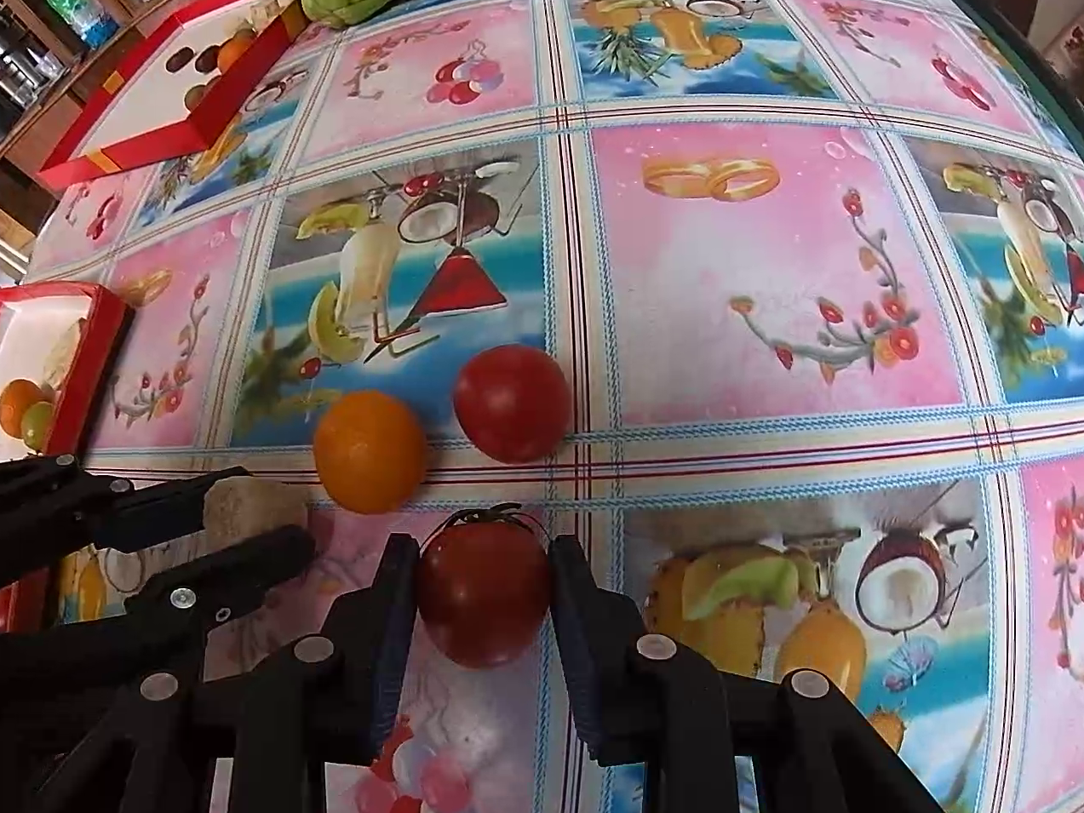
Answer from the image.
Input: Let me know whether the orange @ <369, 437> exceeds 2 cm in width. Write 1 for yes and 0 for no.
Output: 1
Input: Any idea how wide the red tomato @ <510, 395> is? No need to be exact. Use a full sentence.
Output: The true width of the red tomato @ <510, 395> is 3 cm.
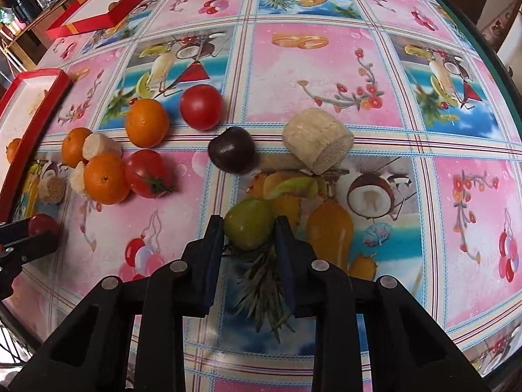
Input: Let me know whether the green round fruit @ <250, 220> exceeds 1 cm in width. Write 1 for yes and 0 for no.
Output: 1
